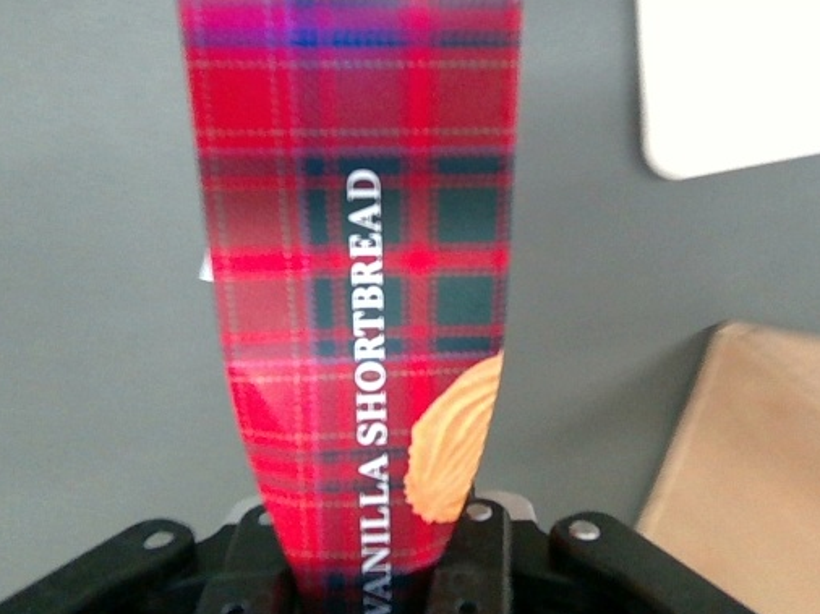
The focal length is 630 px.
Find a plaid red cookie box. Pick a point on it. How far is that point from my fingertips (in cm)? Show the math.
Where the fingertips would meet: at (384, 457), depth ≈ 16.3 cm
Plaid red cookie box: at (352, 89), depth ≈ 7.1 cm
Ahead = object depth - fingertip depth = 7.1 - 16.3 = -9.2 cm
Right of the fingertips ≈ 0.3 cm
Down from the fingertips ≈ -7.1 cm
Straight-line distance = √(ahead² + right² + down²) = √((-9.2)² + 0.3² + (-7.1)²) = 11.6 cm
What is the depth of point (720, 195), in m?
0.544
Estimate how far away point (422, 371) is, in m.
0.084
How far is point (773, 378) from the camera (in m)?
0.509
